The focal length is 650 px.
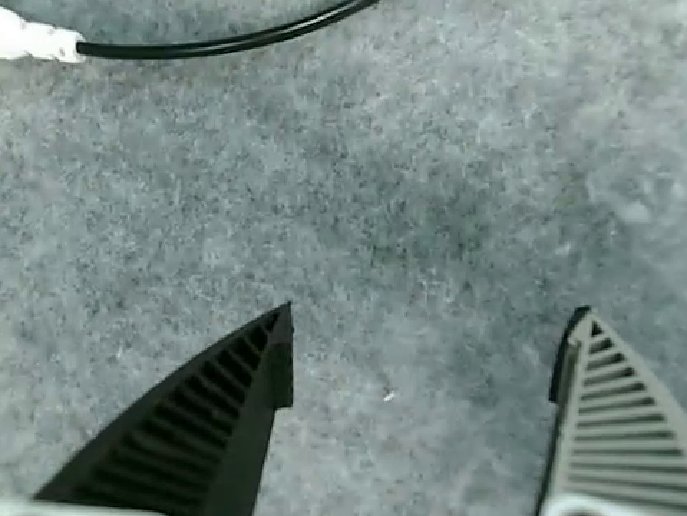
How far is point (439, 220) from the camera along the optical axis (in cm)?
15.9

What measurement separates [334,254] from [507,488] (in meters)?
0.066

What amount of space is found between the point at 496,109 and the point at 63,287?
0.390 ft

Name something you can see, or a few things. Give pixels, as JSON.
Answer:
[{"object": "thin cable", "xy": [300, 25]}]

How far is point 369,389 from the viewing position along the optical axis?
15.6 centimetres

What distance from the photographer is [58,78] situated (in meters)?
0.172

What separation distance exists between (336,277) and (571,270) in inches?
2.19

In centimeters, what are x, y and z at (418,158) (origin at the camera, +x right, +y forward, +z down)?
(1.9, 16.1, -2.5)

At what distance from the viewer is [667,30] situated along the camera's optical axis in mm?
159

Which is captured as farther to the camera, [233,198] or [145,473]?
[233,198]

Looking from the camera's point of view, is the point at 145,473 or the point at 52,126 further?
the point at 52,126

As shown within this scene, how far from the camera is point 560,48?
0.160 m

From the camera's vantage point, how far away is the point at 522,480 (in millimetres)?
149

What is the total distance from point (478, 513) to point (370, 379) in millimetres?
38

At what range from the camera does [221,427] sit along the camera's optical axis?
9.9cm

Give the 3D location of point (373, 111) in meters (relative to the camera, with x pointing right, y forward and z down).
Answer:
(0.008, 0.163, -0.037)

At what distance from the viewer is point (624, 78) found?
6.23 inches
